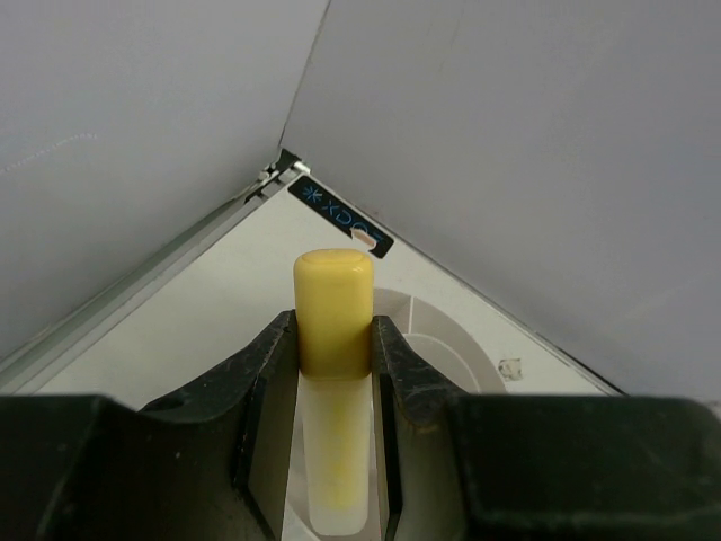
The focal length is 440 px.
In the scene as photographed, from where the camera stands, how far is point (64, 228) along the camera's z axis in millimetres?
253

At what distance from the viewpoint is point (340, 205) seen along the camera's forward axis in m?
0.43

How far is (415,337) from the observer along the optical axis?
0.22 meters

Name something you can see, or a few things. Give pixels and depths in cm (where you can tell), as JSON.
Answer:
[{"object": "tub", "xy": [439, 333]}, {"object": "yellow marker", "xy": [332, 304], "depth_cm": 13.0}]

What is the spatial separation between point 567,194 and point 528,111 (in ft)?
0.26

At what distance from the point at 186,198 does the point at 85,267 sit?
9.7 centimetres

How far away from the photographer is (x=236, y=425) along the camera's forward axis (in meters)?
0.07

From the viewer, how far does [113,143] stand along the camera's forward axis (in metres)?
0.24

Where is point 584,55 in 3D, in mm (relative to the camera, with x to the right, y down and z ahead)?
(159, -149, 299)

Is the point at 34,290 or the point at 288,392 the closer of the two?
the point at 288,392

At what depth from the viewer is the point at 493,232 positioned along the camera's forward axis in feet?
1.37

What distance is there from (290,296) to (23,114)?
0.20 meters

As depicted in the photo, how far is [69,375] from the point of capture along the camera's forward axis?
256 mm

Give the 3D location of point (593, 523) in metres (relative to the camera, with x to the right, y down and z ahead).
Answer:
(0.016, 0.017, 0.029)

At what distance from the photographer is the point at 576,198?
0.36 metres

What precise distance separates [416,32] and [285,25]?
0.10 m

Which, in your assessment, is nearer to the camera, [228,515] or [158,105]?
[228,515]
